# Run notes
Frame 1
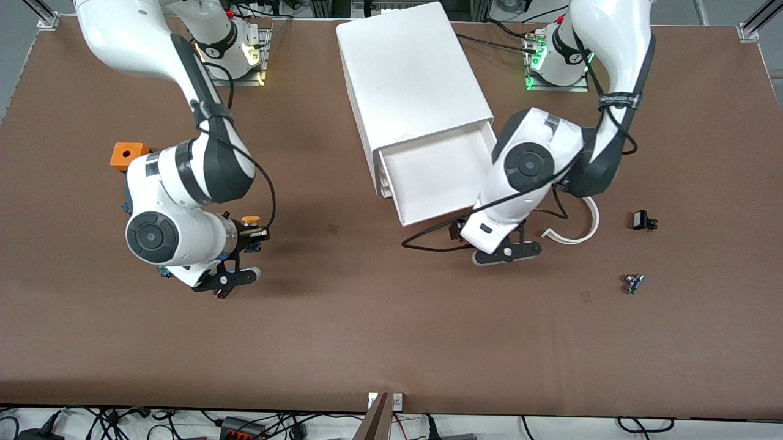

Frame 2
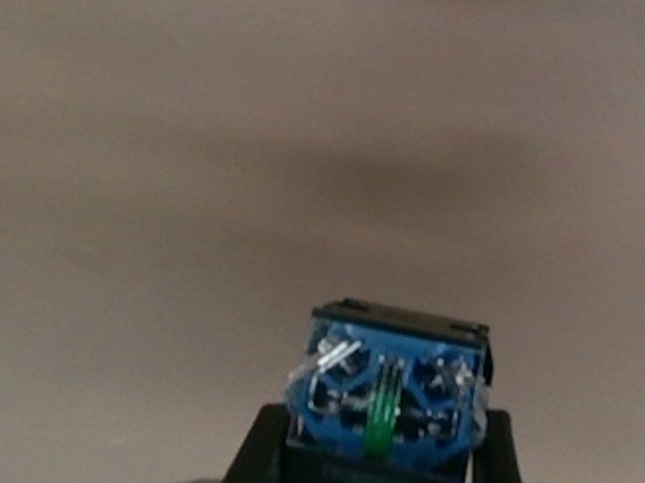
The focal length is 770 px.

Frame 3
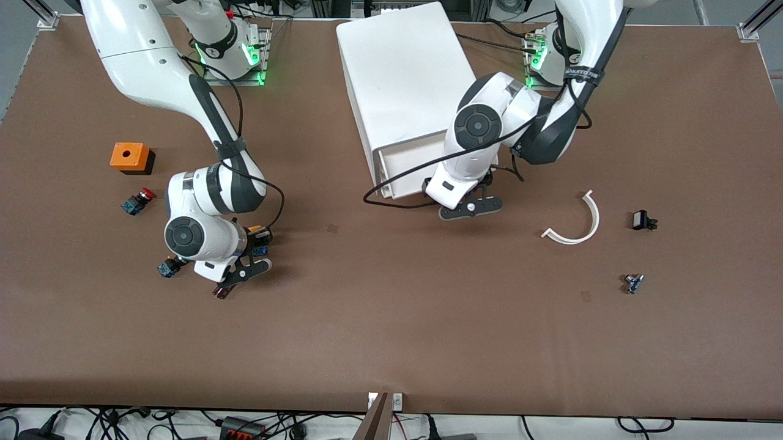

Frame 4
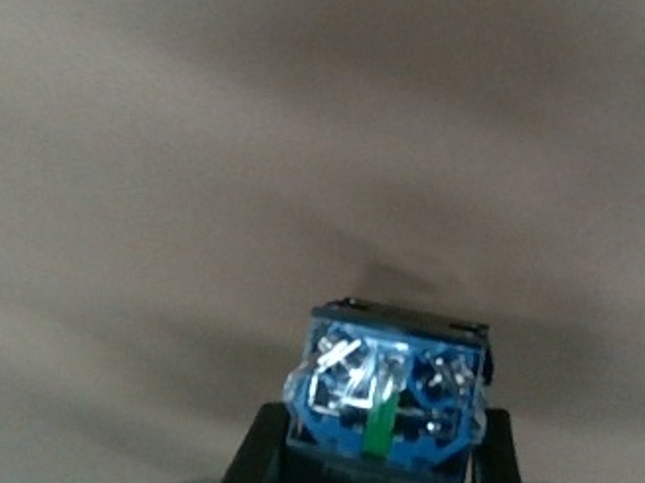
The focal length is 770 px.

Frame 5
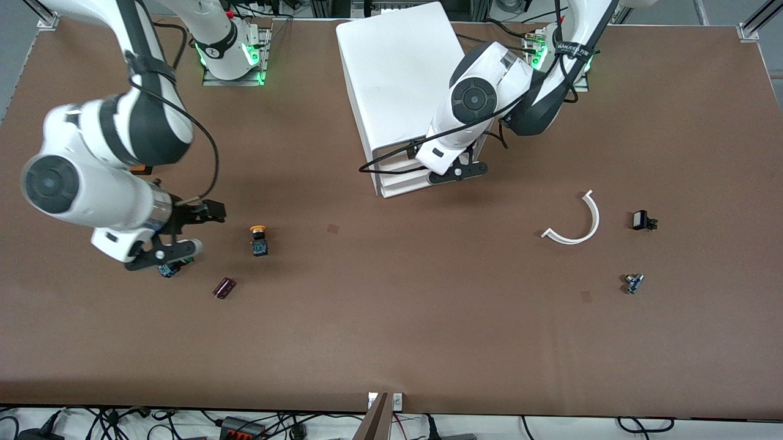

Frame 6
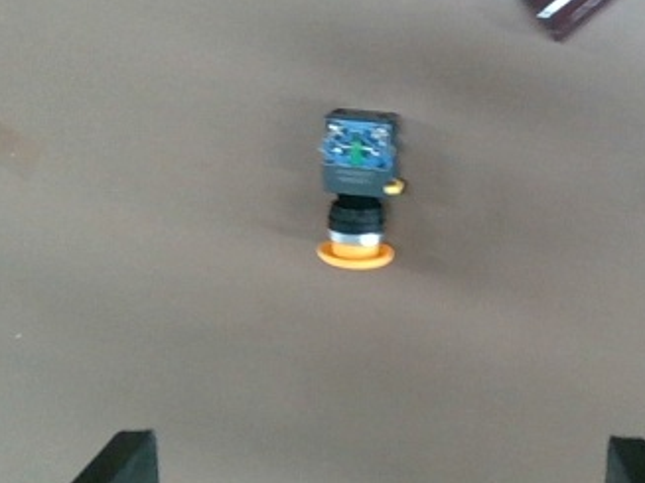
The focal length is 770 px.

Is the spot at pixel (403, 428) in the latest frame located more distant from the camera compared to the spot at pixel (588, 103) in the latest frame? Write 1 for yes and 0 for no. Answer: 1
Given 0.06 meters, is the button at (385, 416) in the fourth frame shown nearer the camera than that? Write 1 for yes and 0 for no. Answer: 0
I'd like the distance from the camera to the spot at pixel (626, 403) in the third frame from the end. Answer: 0.172 meters
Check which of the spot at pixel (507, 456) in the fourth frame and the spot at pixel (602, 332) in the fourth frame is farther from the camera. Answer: the spot at pixel (602, 332) in the fourth frame
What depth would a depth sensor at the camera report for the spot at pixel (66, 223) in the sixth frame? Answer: 0.459 meters
